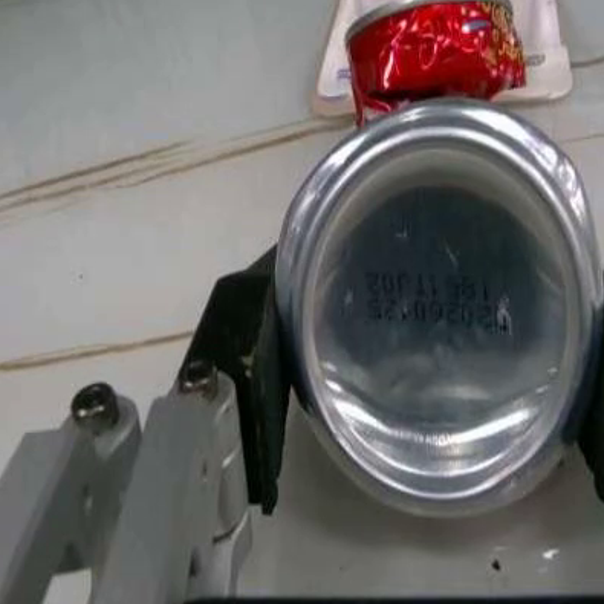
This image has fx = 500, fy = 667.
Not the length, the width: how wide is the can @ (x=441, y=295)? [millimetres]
The can @ (x=441, y=295): about 66 millimetres.
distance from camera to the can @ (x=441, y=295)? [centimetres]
Around 10.6 centimetres.
